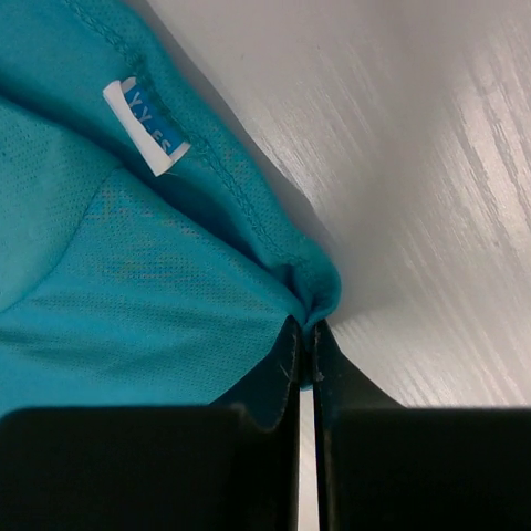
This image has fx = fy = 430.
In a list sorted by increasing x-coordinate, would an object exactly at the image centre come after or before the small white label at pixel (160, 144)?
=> After.
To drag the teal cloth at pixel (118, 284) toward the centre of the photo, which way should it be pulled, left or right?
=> Right.
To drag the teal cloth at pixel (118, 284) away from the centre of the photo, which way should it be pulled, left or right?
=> Left.
